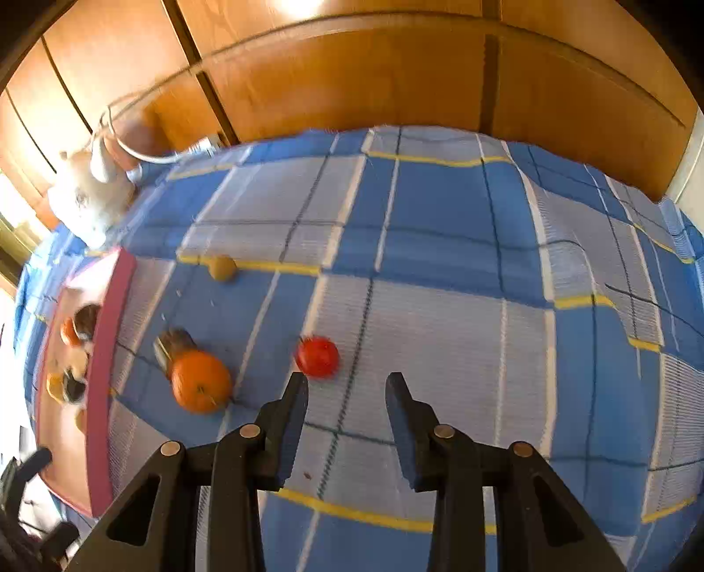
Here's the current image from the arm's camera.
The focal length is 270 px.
**i wonder if the red tomato @ (x=316, y=354) is wider than 12 millimetres
Format: JSON**
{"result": true}

**How far does the red tomato @ (x=316, y=354) lie from the point of view of this shot? Report lengths in millimeters. Format: JSON**
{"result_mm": 155}

